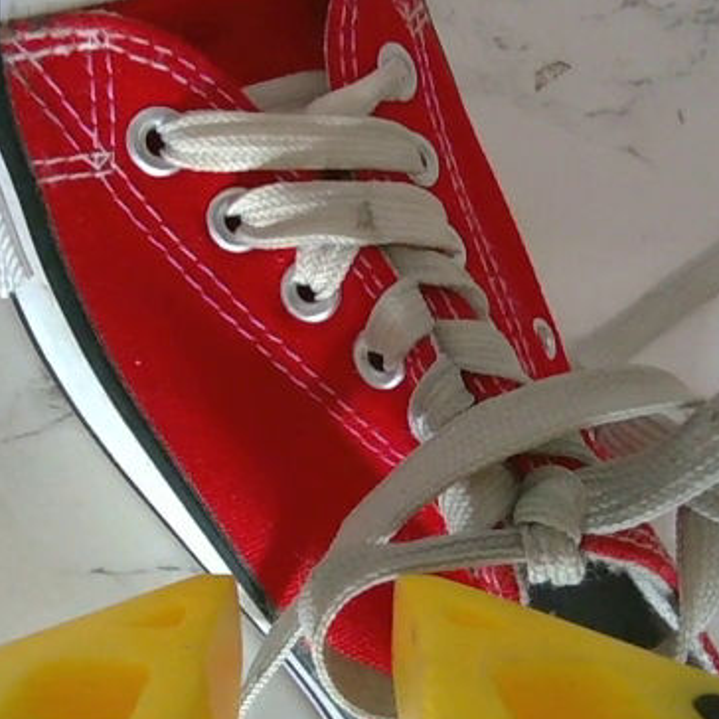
hand move to the knot (m): 0.03 right; 0.01 up; 0.01 forward
wrist-cam fingertip alignment to the shoe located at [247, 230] (m): 0.01 left; 0.03 up
approach-axis distance from fingertips to the shoe (m): 0.05
